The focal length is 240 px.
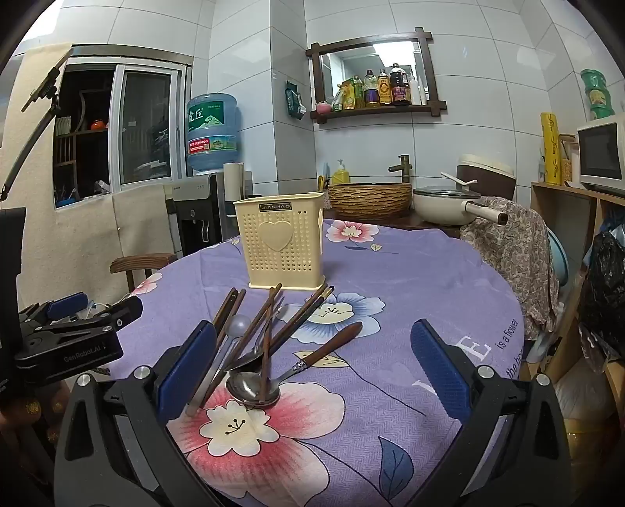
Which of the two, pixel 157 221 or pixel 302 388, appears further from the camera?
pixel 157 221

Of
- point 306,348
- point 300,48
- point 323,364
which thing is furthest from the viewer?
point 300,48

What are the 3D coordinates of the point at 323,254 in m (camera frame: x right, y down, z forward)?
(0.027, 0.006, 0.575)

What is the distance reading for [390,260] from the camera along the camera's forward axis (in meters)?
0.49

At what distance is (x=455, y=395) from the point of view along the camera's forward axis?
0.200 ft

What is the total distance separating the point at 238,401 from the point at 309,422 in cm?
6.8

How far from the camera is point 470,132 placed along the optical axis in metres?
0.94

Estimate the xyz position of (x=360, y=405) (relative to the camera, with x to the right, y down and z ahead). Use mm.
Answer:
(40, 128, 167)

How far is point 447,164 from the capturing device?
1.06 metres

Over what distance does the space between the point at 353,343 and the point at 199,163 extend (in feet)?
3.56

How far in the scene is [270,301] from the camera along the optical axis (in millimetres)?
346

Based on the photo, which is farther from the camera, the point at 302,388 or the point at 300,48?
the point at 300,48

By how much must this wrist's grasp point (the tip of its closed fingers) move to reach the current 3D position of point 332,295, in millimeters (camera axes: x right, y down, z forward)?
(30, 34, 246)

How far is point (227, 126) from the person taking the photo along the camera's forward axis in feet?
3.24

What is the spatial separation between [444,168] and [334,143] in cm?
64.8

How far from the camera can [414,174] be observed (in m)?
1.16

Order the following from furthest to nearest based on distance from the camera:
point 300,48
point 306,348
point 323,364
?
point 300,48 > point 306,348 > point 323,364

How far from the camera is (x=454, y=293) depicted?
31.8 cm

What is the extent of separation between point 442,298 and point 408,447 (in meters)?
0.24

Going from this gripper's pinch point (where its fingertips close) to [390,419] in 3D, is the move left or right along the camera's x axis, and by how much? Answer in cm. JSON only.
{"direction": "right", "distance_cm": 5.9}

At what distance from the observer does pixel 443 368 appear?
7.3cm

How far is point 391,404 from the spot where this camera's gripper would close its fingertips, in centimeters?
11.4

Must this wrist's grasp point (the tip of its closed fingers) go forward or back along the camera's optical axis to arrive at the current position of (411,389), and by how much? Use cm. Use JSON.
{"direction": "forward", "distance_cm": 4.2}

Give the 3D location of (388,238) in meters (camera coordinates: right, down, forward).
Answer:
(0.208, -0.035, 0.632)

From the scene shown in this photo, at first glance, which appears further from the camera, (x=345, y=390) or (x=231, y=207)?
(x=231, y=207)

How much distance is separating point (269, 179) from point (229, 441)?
1111 millimetres

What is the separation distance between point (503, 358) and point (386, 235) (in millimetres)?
515
